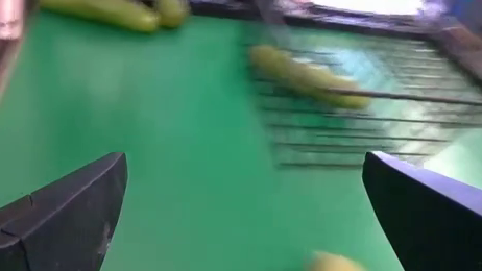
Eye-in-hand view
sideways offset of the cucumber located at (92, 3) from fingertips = 18.5 cm left.
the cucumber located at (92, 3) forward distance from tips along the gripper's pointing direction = 37.8 cm.
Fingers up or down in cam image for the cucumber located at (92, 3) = Up.
